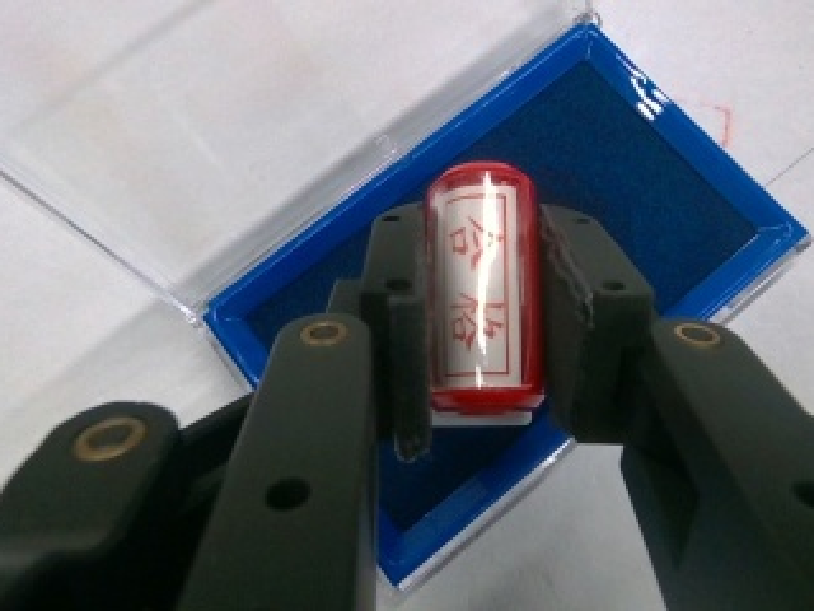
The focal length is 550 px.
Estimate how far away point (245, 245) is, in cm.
16.1
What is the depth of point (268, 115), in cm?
17.0
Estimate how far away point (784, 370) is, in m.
0.146
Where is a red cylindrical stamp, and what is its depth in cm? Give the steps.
Pixel: (482, 197)
Endpoints: (480, 163), (487, 413)
Size in the image = √((487 − 480)² + (413 − 163)²) = 250 px
Physical size ≈ 4.7 cm
Distance = focal length × physical size / size in the image = 550 × 4.7 / 250 = 10.3 cm
